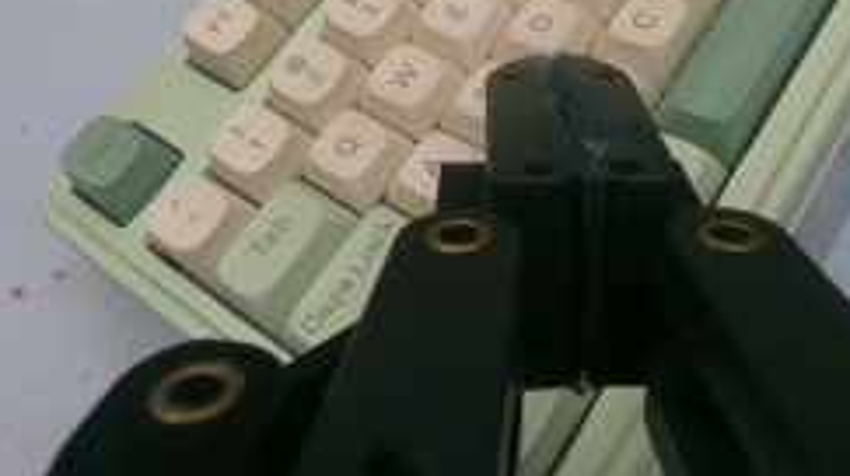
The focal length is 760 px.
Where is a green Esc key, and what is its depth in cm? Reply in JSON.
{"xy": [120, 162], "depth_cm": 15.6}
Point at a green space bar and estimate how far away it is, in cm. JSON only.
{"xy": [718, 99], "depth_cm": 14.0}
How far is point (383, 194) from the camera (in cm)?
15.0
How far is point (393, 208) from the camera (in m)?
0.144
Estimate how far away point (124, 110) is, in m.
0.175
